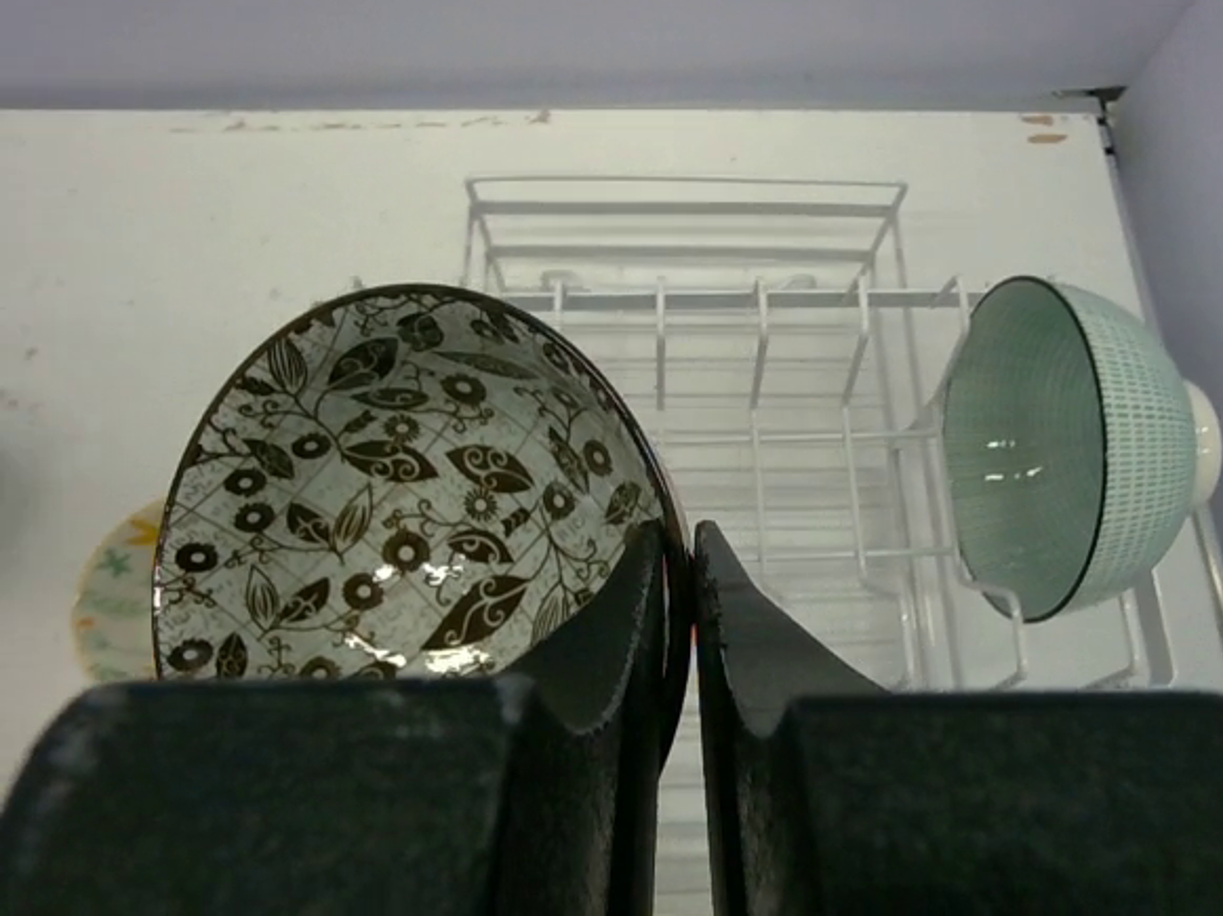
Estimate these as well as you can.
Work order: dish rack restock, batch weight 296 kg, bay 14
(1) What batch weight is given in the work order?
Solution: The batch weight given is 296 kg.
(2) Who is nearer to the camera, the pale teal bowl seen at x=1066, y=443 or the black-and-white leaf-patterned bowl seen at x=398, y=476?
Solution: The black-and-white leaf-patterned bowl, by the look of it.
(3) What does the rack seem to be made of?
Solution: White-coated metal wire
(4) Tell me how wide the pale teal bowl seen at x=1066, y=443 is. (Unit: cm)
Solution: About 9.3 cm.
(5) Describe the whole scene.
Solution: A white wire rack stands on a scuffed white surface, with a pale green bowl tipped on its side at the right. On the left, a dark gripper pinches the rim of a bowl decorated with dark leaves and flowers. Part of a pale, colorfully decorated item shows from behind that bowl.
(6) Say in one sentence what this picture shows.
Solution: A dark gripper holds a patterned bowl by its rim beside a white wire rack that has another bowl resting on its right side.
